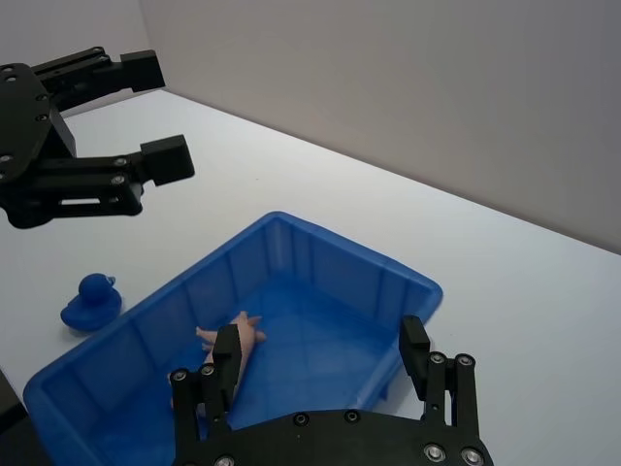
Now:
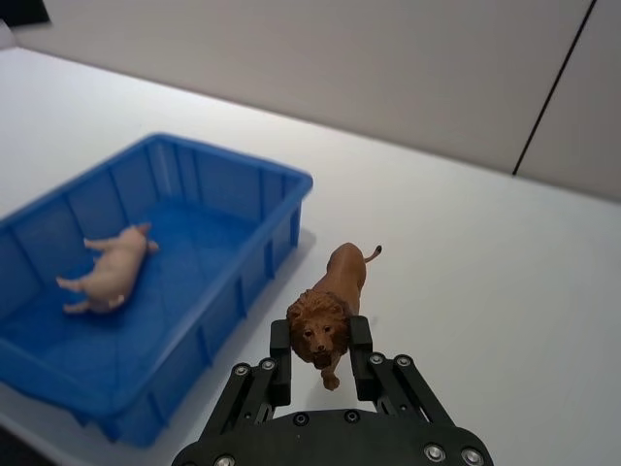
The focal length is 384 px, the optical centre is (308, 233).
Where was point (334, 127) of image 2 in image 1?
[458, 193]
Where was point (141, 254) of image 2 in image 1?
[249, 349]
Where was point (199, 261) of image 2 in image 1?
[306, 360]
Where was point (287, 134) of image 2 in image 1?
[406, 199]
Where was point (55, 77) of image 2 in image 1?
[186, 121]
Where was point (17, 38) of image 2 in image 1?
hidden
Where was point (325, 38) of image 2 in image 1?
[461, 101]
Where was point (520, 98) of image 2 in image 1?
out of view
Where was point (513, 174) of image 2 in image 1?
out of view
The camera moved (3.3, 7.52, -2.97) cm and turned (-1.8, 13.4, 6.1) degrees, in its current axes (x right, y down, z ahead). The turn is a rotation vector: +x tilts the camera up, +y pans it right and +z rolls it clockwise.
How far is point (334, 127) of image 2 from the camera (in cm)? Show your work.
Same point in image 1: (458, 193)
Lens distortion: small
Corrected for the turn = (458, 193) rotated by (1.8, -13.4, -6.1) degrees = (357, 173)
Disparity in y = 173 − 127 = 46 px
Pixels from centre = 173 − 233 = -60 px
Depth = (focal length × move down − pixels from centre × move ahead) / disparity = (384 × 7.52 − (-60) × (-2.97)) / 46 = (2887.68 − 178.2) / 46 = 2709.48 / 46 = 58.9 cm
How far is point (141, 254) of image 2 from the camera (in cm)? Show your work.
Same point in image 1: (249, 349)
Lens distortion: small
Corrected for the turn = (249, 349) rotated by (1.8, -13.4, -6.1) degrees = (166, 354)
Disparity in y = 354 − 254 = 100 px
Pixels from centre = 354 − 233 = 121 px
Depth = (focal length × move down − pixels from centre × move ahead) / disparity = (384 × 7.52 − 121 × (-2.97)) / 100 = (2887.68 − (-359.37)) / 100 = 3247.05 / 100 = 32.5 cm
